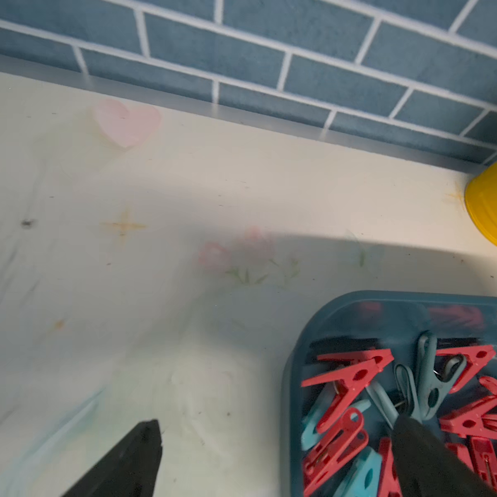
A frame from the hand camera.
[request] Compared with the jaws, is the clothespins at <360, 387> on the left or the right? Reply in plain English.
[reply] Compared with the jaws, the clothespins at <360, 387> is off to the right.
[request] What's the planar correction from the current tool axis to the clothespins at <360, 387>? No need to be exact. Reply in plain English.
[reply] To line the gripper up with the clothespins at <360, 387> in its own frame, it should move 6 centimetres to the right and 6 centimetres down.
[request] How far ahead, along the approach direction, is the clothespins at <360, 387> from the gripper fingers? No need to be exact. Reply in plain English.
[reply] Ignoring sideways offset, the clothespins at <360, 387> is ahead of the fingertips along the gripper's pointing direction by 7 centimetres.
